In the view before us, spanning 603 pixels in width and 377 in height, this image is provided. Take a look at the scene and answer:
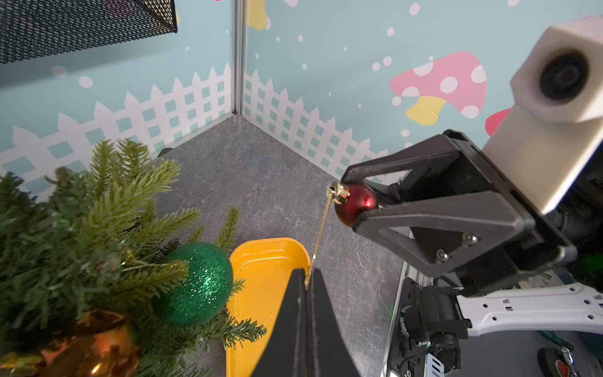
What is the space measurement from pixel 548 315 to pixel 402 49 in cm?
50.5

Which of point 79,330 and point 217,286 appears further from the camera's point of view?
point 217,286

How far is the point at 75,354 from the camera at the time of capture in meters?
0.09

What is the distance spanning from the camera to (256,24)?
609 mm

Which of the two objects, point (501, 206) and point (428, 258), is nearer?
point (501, 206)

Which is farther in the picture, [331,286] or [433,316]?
[331,286]

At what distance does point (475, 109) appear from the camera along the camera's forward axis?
466mm

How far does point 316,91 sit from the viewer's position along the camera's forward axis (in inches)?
24.77

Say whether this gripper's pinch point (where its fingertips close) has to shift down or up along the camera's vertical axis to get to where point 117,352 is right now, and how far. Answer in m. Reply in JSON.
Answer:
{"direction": "down", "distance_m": 0.026}

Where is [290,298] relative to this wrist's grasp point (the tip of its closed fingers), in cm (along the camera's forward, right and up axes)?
(-1.8, -0.5, 1.1)

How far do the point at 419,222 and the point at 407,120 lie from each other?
510 mm

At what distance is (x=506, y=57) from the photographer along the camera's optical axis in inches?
15.69

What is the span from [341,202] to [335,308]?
1.373 ft

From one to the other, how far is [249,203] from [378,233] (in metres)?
0.49

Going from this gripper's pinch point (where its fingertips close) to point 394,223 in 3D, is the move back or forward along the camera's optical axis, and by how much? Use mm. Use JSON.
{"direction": "forward", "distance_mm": 20}

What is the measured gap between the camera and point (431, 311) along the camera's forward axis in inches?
15.21

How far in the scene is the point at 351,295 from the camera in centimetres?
48.9

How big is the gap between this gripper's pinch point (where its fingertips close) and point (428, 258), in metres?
0.09

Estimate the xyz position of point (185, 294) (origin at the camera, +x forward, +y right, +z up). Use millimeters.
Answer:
(139, -78, -69)

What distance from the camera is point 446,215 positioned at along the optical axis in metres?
0.11

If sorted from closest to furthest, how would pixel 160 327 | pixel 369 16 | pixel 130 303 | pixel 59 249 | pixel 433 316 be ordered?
pixel 59 249, pixel 130 303, pixel 160 327, pixel 433 316, pixel 369 16

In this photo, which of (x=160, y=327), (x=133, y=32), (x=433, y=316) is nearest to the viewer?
(x=160, y=327)

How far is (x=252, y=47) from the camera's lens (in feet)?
2.16

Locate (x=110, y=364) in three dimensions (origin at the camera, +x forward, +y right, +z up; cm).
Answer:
(9.8, -9.0, -7.9)

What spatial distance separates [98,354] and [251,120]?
2.595 feet

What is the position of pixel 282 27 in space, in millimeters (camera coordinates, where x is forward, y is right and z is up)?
(577, -58, 399)

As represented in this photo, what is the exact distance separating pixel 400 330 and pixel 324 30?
680mm
